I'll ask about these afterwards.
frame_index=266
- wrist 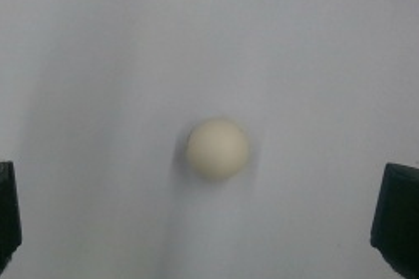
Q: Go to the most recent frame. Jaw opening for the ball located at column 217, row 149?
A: about 3.9cm
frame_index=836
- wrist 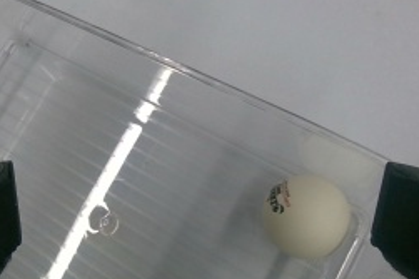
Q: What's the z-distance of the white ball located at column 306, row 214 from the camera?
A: about 16.0cm
